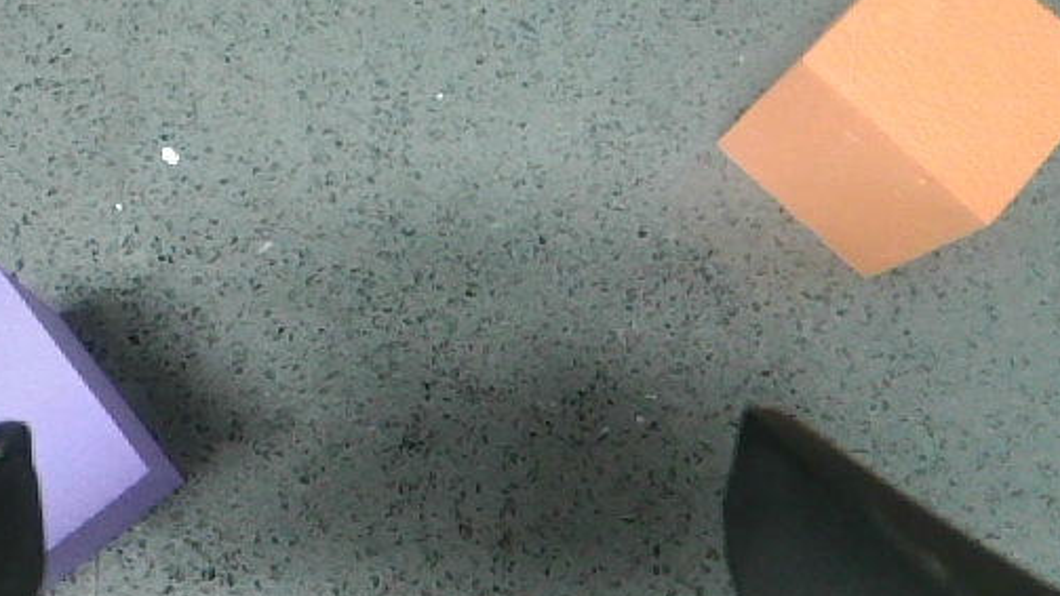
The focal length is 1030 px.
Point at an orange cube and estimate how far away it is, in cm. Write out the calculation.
Position in the image: (919, 114)
Opposite edges: (833, 26), (1009, 202)
Size in the image = √((1009 − 833)² + (202 − 26)²) = 249 px
Real size ≈ 6.0 cm
Depth = focal length × real size / size in the image = 1030 × 6.0 / 249 = 24.8 cm
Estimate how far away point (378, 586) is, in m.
0.28
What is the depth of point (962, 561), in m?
0.08
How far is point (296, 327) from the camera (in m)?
0.30
